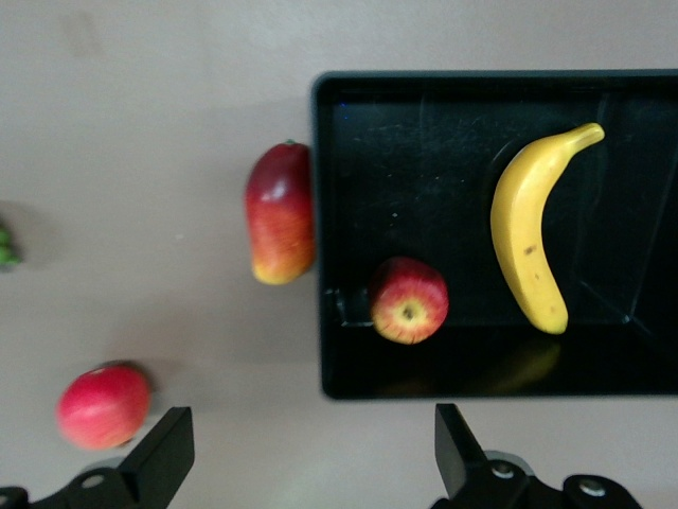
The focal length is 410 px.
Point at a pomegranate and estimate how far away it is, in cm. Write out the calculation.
Pixel: (102, 404)
Edges: (104, 365), (104, 449)
Size in pixels = 449 - 365 = 84 px
Physical size ≈ 7.8 cm
Distance from the camera = focal length · physical size / size in pixels = 410 · 7.8 / 84 = 38.1 cm
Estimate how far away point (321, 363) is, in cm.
31.9
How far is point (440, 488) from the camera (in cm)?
49.9
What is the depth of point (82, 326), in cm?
41.4
